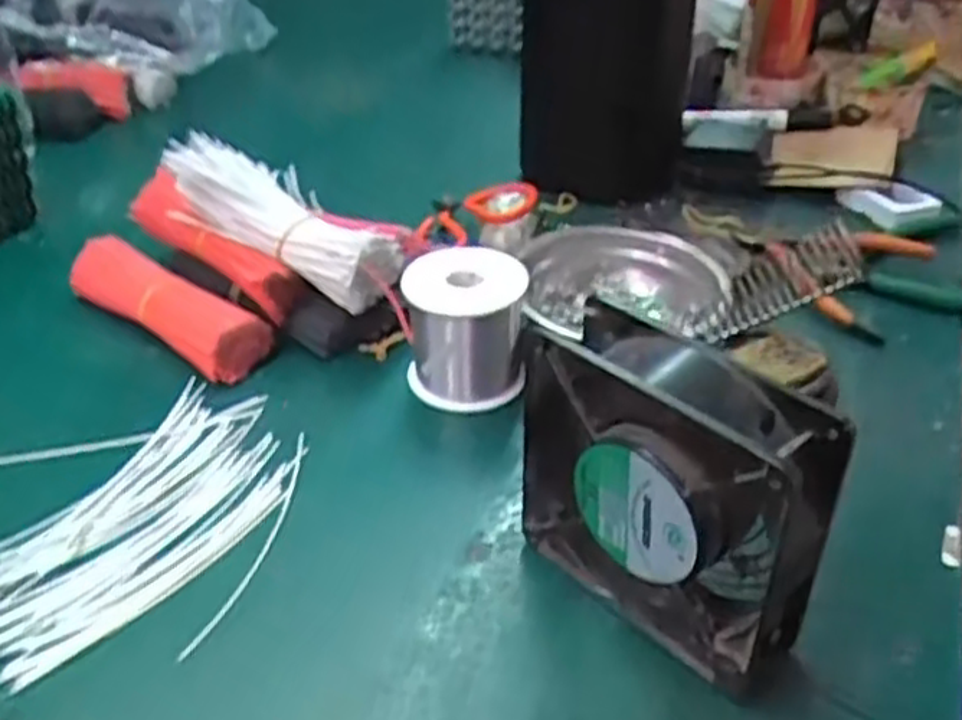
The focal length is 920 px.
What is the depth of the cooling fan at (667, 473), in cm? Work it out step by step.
Endpoints: (522, 353), (835, 514)
Real size ~ 13.9 cm
Apparent size = sqrt((835 - 522)**2 + (514 - 353)**2) = 352 px
Distance = focal length * real size / apparent size = 920 * 13.9 / 352 = 36.3 cm
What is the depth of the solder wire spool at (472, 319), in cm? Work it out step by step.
Endpoints: (464, 246), (464, 413)
Real size ~ 9.2 cm
Apparent size = 413 - 246 = 167 px
Distance = focal length * real size / apparent size = 920 * 9.2 / 167 = 50.7 cm
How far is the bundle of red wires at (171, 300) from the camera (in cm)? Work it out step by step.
Endpoints: (80, 250), (257, 364)
Real size ~ 12.8 cm
Apparent size = sqrt((257 - 80)**2 + (364 - 250)**2) = 211 px
Distance = focal length * real size / apparent size = 920 * 12.8 / 211 = 55.8 cm
